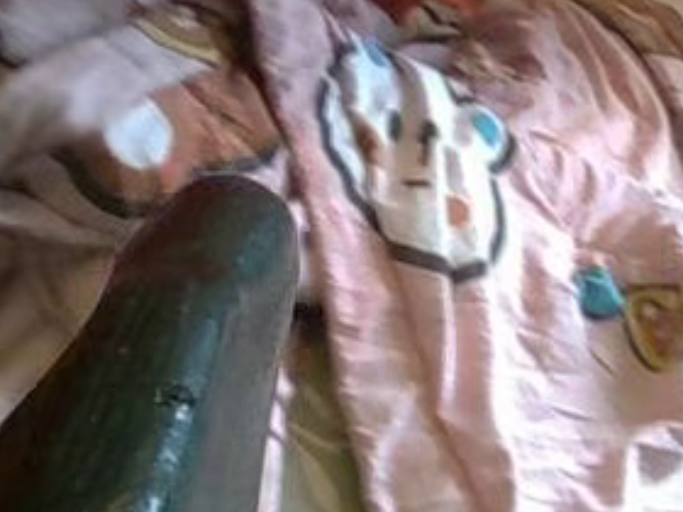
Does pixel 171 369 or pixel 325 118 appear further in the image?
pixel 325 118

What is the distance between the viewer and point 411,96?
0.649 metres

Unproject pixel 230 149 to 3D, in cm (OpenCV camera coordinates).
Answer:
(-5.9, -5.7, 53.1)

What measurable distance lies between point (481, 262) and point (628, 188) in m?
0.207

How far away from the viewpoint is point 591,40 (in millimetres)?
983

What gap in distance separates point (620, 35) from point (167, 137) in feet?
2.228

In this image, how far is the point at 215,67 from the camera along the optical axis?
582mm

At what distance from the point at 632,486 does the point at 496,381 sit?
10.1 cm

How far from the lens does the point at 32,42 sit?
1.754ft

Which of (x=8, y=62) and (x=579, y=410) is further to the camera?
(x=579, y=410)

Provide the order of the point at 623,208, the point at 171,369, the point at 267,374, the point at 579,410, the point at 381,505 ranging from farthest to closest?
the point at 623,208 → the point at 579,410 → the point at 381,505 → the point at 267,374 → the point at 171,369

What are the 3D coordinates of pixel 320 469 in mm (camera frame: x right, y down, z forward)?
(-11, 111, 525)

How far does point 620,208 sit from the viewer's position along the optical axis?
0.728 meters

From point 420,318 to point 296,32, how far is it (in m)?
0.198

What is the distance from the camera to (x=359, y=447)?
52.2cm

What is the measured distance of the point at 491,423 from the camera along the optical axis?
1.765ft

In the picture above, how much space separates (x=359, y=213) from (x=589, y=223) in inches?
8.66

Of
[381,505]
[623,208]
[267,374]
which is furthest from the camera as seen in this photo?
[623,208]

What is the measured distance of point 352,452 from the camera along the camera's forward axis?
52.7 cm

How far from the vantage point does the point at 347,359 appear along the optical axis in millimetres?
537

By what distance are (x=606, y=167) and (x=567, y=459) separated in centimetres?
28.7

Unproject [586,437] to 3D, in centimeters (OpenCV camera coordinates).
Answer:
(14.5, 10.8, 58.0)

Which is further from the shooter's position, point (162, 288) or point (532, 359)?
point (532, 359)
